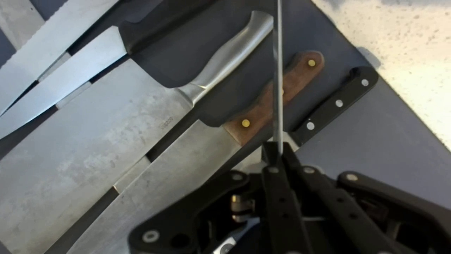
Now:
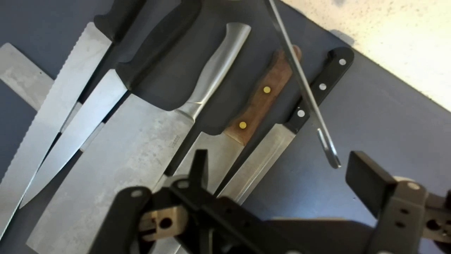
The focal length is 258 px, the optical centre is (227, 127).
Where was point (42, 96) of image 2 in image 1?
[26, 35]
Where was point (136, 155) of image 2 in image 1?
[119, 127]
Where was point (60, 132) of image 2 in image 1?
[37, 80]
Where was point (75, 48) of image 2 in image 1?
out of view
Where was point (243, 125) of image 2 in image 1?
[246, 124]
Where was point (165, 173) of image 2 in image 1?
[146, 155]
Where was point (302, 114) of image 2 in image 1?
[311, 127]
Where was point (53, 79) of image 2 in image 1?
[44, 19]
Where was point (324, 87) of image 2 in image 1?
[340, 104]
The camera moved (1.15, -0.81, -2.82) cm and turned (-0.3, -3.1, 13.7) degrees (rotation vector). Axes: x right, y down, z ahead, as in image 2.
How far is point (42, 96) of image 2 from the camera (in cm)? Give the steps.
Match in image 1: (26, 35)
Lens distortion: small
Corrected for the turn = (26, 35) rotated by (0.3, 3.1, -13.7) degrees = (32, 84)
Shift in y = 84 - 96 = -12 px
Pixels from centre = 84 - 127 = -43 px
Depth = (focal length · move down - pixels from centre · move ahead) / shift = (258 · (-0.81) - (-43) · (-2.82)) / (-12) = (-208.98 - 121.26) / (-12) = -330.24 / (-12) = 27.5 cm
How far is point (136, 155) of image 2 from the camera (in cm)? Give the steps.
Match in image 1: (119, 127)
Lens distortion: small
Corrected for the turn = (119, 127) rotated by (0.3, 3.1, -13.7) degrees = (138, 149)
Shift in y = 149 - 155 = -6 px, too small to triangulate
Depth ≈ 25.3 cm
